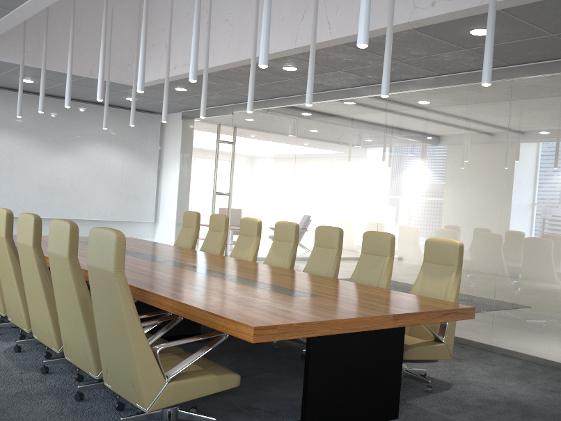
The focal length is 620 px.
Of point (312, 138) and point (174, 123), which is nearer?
point (312, 138)

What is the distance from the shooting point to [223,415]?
467 cm

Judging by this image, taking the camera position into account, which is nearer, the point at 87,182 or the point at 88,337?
the point at 88,337

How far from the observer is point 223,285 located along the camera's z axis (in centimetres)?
533

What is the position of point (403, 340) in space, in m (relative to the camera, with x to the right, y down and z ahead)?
(0.97, 1.03, 4.86)

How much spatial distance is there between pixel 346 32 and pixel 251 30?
1.81 metres

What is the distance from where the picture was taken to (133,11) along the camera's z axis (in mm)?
10560

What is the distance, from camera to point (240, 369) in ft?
19.6

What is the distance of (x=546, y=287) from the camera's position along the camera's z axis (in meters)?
7.05

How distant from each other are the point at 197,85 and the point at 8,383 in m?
6.43

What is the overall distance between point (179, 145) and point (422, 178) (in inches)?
272

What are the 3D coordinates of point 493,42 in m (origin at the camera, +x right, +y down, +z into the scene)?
(1.57, -1.25, 4.57)

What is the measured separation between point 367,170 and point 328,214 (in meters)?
1.07

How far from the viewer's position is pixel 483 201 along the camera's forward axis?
7746mm

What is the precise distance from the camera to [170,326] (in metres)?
4.62

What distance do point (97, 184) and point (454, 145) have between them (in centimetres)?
821

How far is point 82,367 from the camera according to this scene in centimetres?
466

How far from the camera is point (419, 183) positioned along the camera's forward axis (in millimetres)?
8544

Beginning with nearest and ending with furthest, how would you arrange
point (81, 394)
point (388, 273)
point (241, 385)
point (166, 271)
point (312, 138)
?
1. point (81, 394)
2. point (241, 385)
3. point (166, 271)
4. point (388, 273)
5. point (312, 138)

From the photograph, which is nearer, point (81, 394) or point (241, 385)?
point (81, 394)

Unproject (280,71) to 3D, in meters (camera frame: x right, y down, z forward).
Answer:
(0.00, -1.98, 8.80)

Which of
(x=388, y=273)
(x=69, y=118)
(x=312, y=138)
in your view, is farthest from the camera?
(x=69, y=118)

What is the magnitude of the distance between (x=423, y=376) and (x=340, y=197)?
13.7 feet
